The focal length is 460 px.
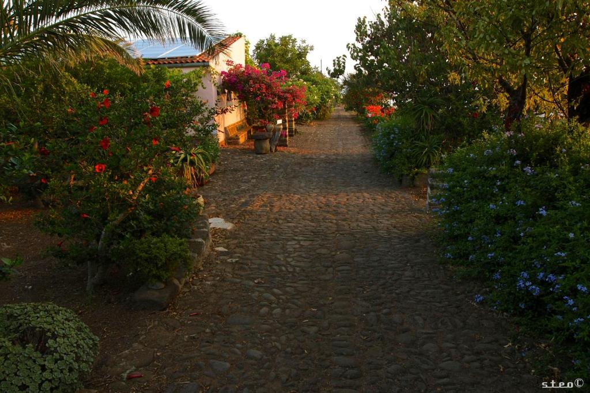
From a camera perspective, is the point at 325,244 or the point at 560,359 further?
the point at 325,244

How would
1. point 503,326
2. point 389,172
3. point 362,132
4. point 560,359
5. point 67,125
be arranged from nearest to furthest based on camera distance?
1. point 560,359
2. point 503,326
3. point 67,125
4. point 389,172
5. point 362,132

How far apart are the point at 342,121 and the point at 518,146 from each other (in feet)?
90.0

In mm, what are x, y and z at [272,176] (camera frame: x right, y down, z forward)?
(-561, -495, 11586)

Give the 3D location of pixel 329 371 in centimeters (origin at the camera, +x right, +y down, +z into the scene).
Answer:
(26, 133, 347)

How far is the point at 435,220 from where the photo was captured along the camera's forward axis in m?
7.22

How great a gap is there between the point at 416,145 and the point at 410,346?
24.6ft

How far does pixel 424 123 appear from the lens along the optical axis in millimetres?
10711

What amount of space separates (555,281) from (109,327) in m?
3.79

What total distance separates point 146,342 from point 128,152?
6.47 feet

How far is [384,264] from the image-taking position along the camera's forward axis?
5574 millimetres

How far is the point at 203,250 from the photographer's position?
19.0ft

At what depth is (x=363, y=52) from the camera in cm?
1165

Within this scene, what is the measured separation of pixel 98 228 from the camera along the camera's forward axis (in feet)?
15.4

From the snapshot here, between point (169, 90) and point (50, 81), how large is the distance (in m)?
2.20

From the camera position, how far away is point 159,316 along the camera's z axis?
4336mm

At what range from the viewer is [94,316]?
430 centimetres

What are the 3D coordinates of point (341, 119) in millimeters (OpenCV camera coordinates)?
(3495, -5818, 34531)

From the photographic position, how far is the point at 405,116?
11.5 meters

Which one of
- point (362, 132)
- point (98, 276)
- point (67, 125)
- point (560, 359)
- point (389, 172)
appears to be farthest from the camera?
point (362, 132)

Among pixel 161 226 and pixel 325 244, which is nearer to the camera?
pixel 161 226

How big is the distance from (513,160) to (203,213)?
4973mm

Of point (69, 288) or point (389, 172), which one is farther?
point (389, 172)
